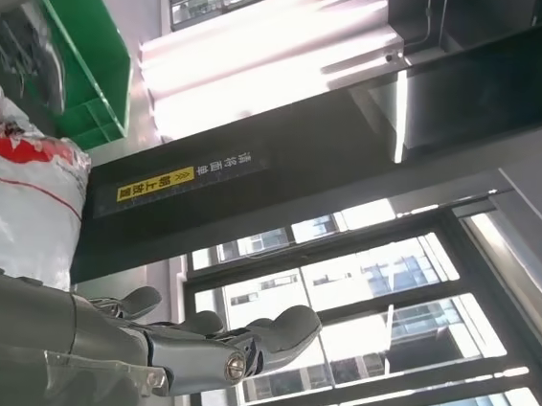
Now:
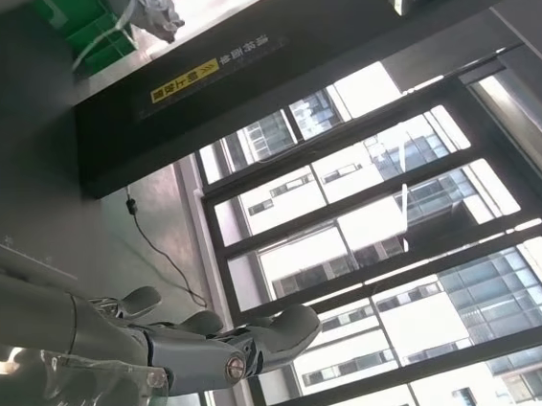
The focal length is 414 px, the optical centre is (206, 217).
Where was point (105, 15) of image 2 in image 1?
[97, 100]
